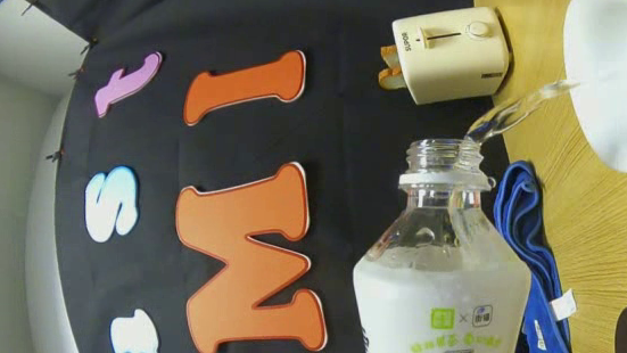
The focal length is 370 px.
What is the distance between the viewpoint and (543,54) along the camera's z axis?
1.033 feet

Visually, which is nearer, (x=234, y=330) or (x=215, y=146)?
(x=234, y=330)

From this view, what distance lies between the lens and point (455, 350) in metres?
0.080

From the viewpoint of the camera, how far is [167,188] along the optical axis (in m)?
0.830

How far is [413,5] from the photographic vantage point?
72.5 cm

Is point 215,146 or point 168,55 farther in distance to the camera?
point 168,55

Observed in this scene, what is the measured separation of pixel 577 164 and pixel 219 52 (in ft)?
2.876

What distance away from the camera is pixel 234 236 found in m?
0.699

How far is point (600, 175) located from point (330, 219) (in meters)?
0.478

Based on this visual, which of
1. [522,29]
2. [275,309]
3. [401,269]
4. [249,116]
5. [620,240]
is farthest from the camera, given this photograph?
[249,116]

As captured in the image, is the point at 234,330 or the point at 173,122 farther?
the point at 173,122

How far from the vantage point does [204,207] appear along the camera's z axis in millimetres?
752

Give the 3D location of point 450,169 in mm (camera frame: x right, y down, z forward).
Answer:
(39, -3, 102)

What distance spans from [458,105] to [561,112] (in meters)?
0.360

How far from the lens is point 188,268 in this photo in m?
0.744

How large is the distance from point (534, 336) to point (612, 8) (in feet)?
1.780

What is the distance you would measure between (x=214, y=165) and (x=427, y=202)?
28.66 inches

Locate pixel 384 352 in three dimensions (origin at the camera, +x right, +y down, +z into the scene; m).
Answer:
(0.018, 0.057, 0.091)

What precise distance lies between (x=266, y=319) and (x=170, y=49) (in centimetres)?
91.0

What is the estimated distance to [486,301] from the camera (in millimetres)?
80

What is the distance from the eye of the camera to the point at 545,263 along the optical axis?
14.93 inches

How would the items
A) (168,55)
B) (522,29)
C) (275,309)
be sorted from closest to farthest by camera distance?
(522,29)
(275,309)
(168,55)

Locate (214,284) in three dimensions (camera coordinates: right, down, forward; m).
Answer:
(-0.211, 0.228, 0.694)
